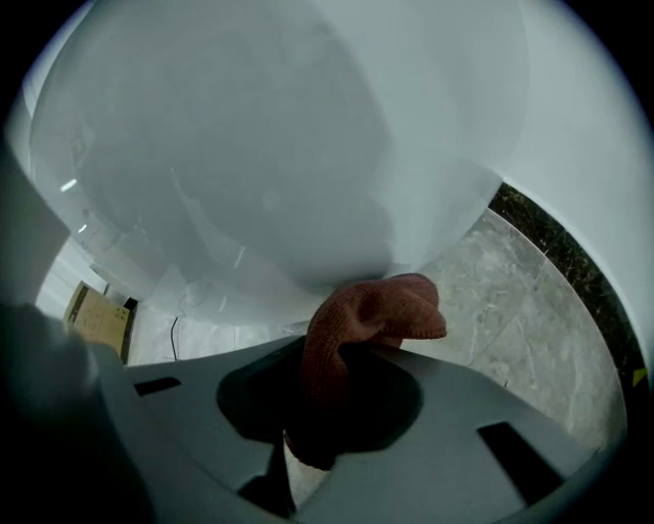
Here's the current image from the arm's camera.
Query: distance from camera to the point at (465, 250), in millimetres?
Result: 282 mm.
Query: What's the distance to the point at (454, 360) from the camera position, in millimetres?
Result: Roughly 188 mm from the viewpoint.
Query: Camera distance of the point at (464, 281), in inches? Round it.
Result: It's roughly 10 in from the lens.
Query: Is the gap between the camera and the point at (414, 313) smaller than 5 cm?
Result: no
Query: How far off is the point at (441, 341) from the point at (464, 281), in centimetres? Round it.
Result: It's about 13 cm.
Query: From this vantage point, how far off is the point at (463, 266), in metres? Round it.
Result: Roughly 0.27 m.
